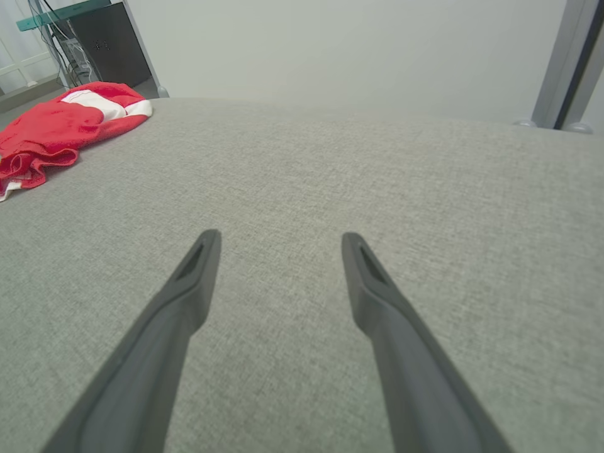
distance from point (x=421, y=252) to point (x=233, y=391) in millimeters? 102mm
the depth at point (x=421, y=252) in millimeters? 149mm
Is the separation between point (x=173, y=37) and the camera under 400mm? No
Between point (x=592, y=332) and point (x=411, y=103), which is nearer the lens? Point (x=592, y=332)
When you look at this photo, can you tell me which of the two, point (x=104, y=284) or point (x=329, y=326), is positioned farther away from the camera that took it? Point (x=104, y=284)
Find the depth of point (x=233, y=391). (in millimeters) 112mm
